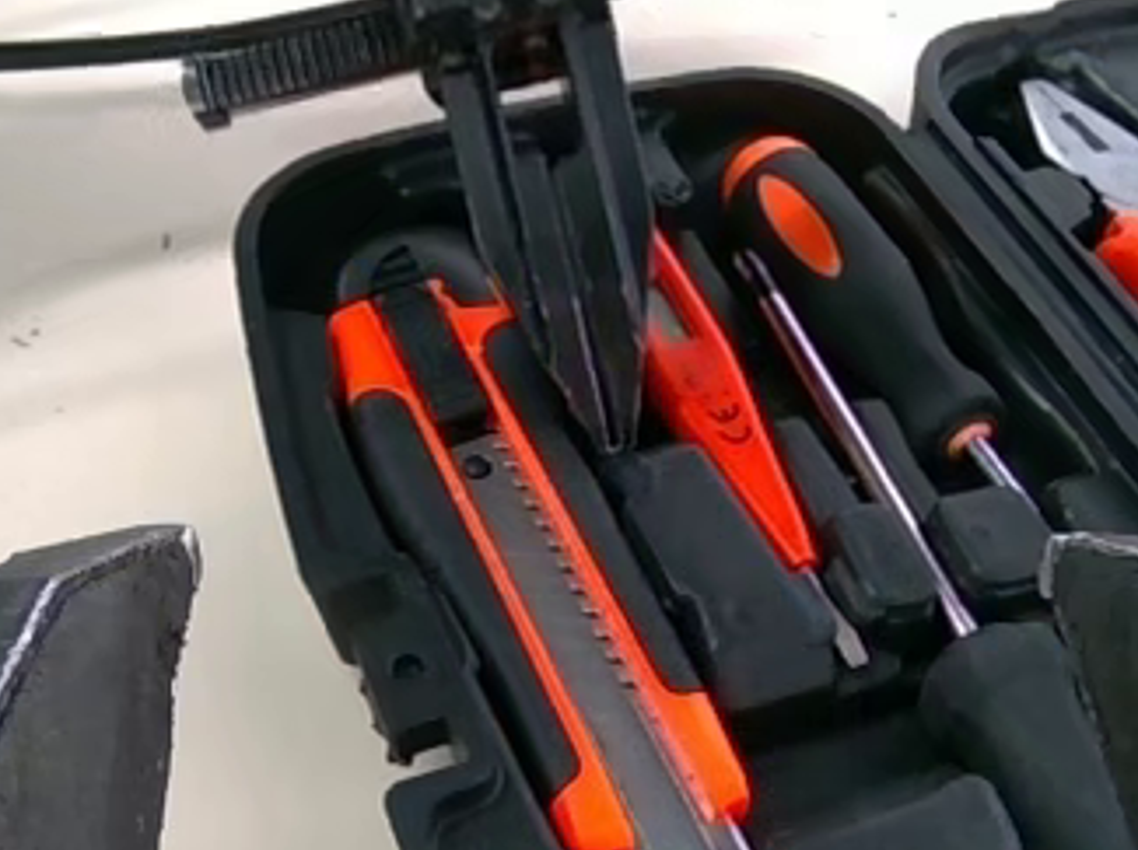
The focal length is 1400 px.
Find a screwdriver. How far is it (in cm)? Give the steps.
Pixel: (796, 208)
Edge pixels: (837, 362), (922, 295)
Apparent span = √((922 − 837)² + (362 − 295)²) = 108 px
Actual span ≈ 2.1 cm
Distance = focal length × actual span ÷ apparent span = 1400 × 2.1 ÷ 108 = 27.2 cm
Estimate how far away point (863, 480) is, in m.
0.244
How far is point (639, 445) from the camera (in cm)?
25.0
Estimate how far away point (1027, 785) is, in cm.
20.7
